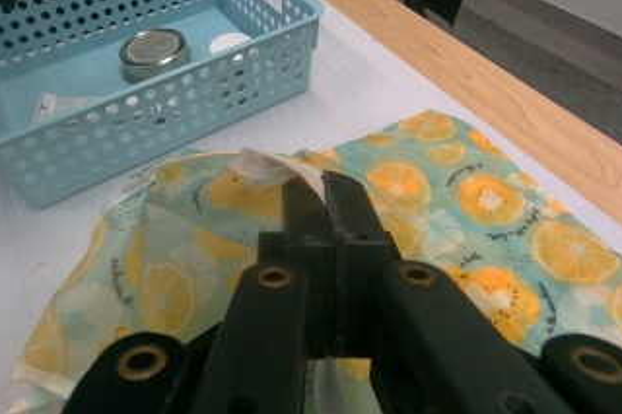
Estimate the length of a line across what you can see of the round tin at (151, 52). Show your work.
True size ≈ 6.5 cm
Edges: (123, 62), (186, 41)
Size in the image = √((186 − 123)² + (62 − 41)²) = 66 px
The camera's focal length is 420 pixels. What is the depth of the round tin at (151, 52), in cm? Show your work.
Distance from the camera = focal length × true size / size in the image = 420 × 6.5 / 66 = 41.4 cm
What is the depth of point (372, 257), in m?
0.08
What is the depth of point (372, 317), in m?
0.08
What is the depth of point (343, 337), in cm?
8.2
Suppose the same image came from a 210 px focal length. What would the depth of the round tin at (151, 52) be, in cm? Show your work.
Distance from the camera = focal length × true size / size in the image = 210 × 6.5 / 66 = 20.7 cm
